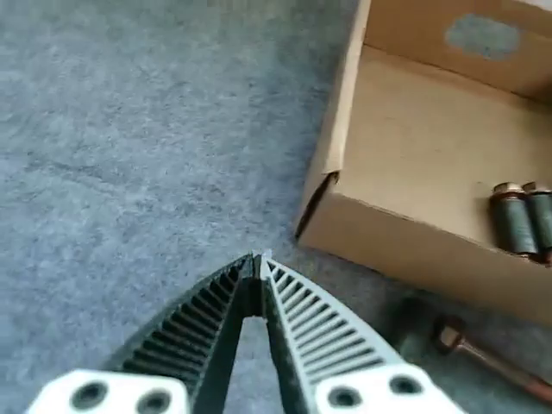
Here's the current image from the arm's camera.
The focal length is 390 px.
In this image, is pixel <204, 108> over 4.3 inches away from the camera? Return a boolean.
True
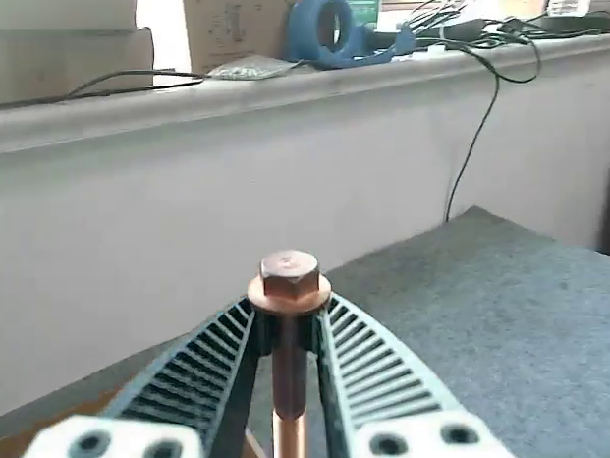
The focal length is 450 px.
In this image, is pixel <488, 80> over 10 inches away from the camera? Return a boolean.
True
